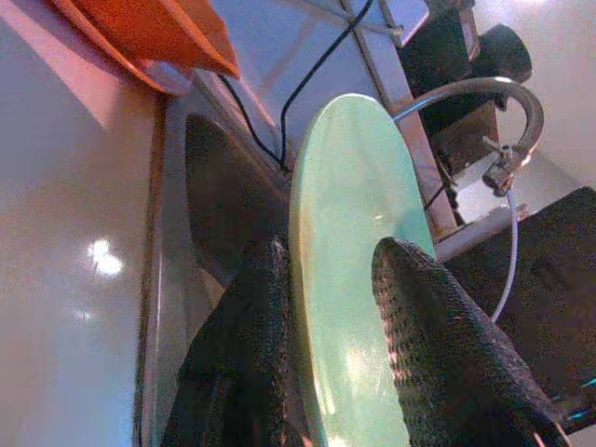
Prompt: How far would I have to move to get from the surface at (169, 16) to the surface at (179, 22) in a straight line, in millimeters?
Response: 6 millimeters

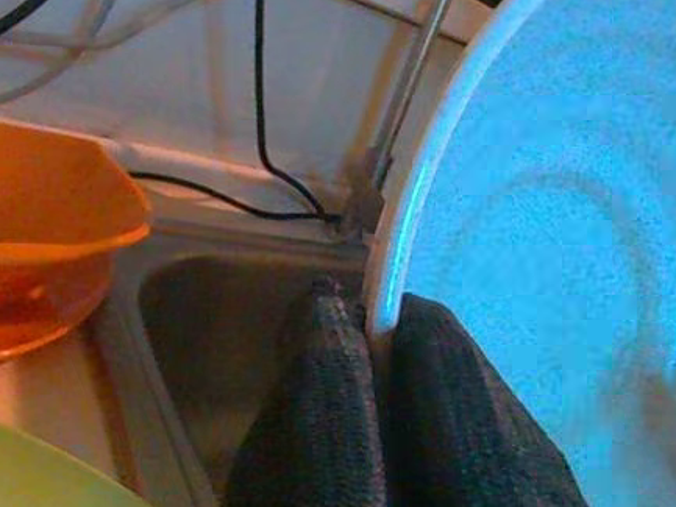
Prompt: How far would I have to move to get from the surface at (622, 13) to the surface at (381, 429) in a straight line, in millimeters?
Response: 91 millimeters

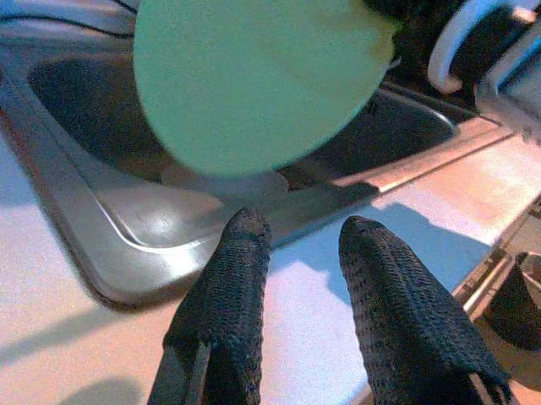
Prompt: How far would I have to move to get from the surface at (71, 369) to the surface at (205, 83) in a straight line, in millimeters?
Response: 180 millimeters

